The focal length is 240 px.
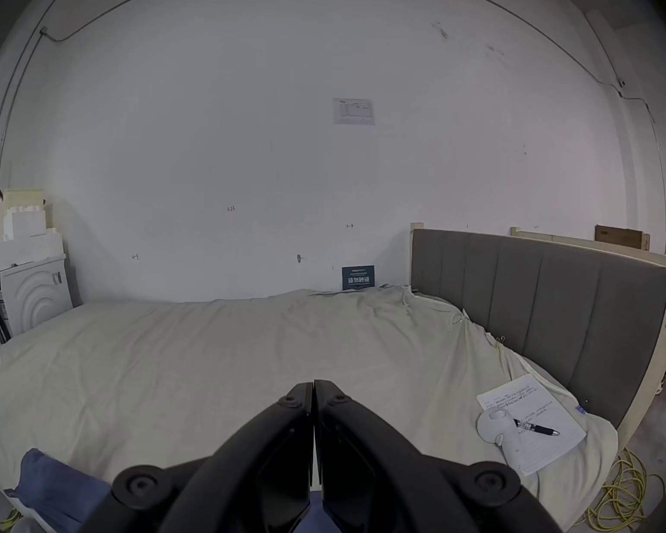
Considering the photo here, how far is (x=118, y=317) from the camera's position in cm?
82.5

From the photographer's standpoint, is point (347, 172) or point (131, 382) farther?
point (347, 172)

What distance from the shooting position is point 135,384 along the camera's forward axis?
422 mm

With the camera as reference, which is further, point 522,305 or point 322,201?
point 322,201

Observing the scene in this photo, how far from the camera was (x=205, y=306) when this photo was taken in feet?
3.398

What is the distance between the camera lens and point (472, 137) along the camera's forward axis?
1.265 metres

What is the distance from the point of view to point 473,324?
64.2 centimetres

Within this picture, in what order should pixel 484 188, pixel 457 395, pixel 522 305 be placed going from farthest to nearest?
pixel 484 188 → pixel 522 305 → pixel 457 395

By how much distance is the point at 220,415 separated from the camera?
0.386 metres

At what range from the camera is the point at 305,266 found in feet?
4.166

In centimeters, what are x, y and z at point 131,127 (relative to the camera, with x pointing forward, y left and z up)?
(98.6, 120.3, 87.0)

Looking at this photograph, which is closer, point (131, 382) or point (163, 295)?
point (131, 382)

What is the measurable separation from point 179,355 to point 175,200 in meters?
0.920

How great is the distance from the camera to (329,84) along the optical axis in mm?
1121

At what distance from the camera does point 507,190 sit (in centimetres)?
135.4

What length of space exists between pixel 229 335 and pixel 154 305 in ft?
2.064

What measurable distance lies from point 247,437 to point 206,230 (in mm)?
1307

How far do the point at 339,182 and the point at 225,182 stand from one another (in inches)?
23.45

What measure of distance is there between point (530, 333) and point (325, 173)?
111.3 centimetres

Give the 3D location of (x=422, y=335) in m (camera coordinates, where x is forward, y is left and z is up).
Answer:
(0.671, -0.266, -0.201)

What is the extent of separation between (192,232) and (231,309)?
514mm

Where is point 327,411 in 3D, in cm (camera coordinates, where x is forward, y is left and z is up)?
(7.6, 0.1, -5.1)

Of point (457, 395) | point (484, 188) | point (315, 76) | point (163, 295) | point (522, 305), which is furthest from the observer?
point (484, 188)
